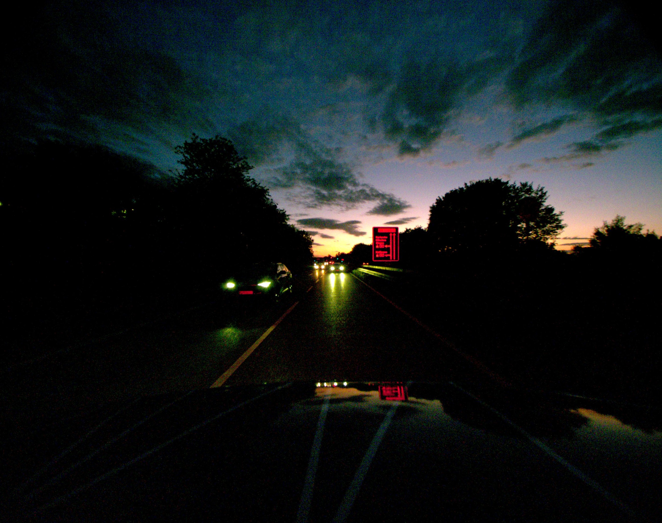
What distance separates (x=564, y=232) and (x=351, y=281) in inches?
878

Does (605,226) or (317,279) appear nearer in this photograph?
(317,279)

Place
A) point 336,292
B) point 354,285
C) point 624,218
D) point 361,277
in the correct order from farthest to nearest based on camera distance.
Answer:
point 624,218 → point 361,277 → point 354,285 → point 336,292

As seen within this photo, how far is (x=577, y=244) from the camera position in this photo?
71555 millimetres

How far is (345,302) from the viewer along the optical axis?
374 inches

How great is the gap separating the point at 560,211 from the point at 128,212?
169 feet

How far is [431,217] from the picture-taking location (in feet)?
118

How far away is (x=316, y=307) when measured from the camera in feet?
28.7

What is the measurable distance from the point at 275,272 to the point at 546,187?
3022 centimetres

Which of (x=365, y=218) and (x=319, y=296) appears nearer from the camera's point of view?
(x=319, y=296)

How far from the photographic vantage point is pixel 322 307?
8739 mm

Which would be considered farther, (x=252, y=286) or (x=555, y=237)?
(x=555, y=237)

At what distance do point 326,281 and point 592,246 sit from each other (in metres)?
30.6

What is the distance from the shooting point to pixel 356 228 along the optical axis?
73.0 ft

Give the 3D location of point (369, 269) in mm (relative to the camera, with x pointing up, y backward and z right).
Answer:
(-573, -23198, 3705)

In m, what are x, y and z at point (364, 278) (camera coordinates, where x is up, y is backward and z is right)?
(-1.14, -18.82, 2.59)

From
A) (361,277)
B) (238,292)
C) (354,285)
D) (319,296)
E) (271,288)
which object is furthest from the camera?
(361,277)

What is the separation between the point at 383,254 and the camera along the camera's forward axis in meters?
22.2

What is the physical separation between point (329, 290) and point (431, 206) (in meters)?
29.3

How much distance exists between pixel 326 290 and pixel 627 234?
3099 cm

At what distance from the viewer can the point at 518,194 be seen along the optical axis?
1038 inches

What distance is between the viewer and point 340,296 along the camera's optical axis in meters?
11.3

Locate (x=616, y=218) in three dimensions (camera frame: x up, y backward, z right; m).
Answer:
(4.86, -25.12, 30.69)
